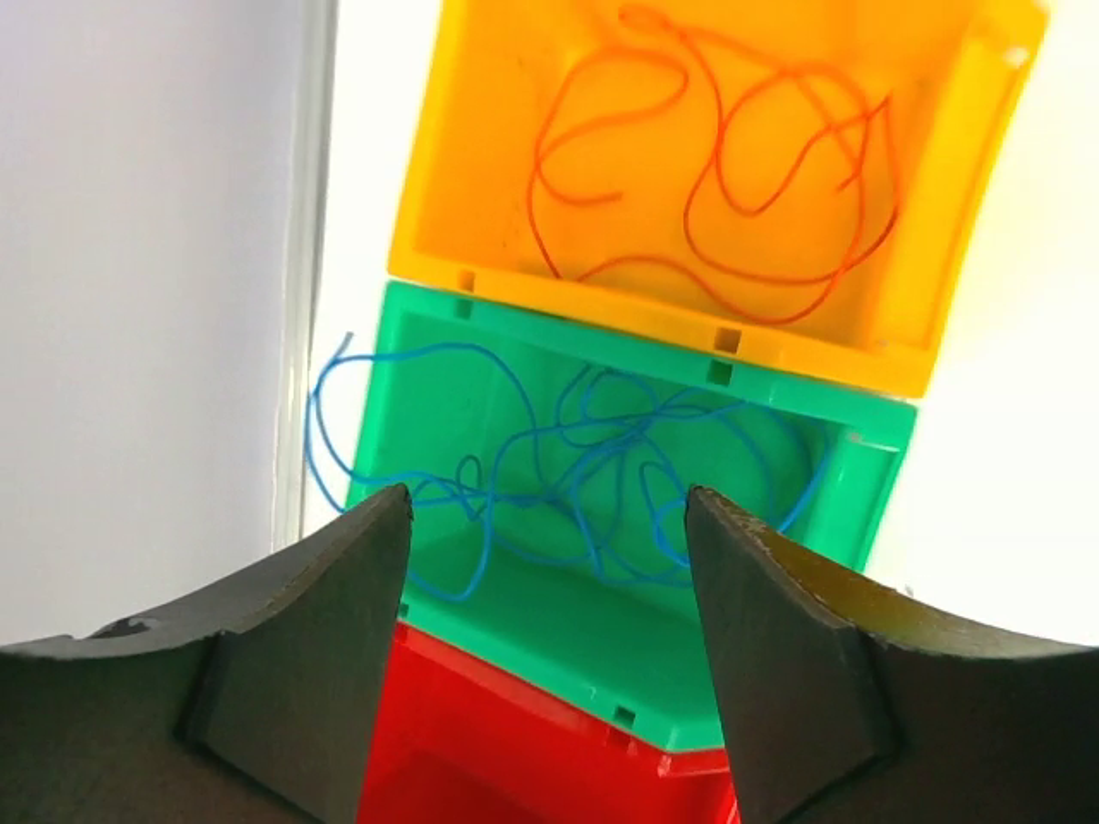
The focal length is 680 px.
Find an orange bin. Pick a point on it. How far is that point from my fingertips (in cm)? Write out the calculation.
Where the fingertips would meet: pixel (546, 500), depth ~ 14.9 cm
Orange bin: pixel (746, 181), depth ~ 25.5 cm
Forward = object depth - fingertip depth = 25.5 - 14.9 = 10.6 cm
Right of the fingertips ~ 7.4 cm
Down from the fingertips ~ -10.9 cm
Straight-line distance = sqrt(forward**2 + right**2 + down**2) = sqrt(10.6**2 + 7.4**2 + (-10.9)**2) = 16.9 cm
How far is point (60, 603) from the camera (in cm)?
33.5
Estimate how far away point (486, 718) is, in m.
0.33
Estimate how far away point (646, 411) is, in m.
0.28
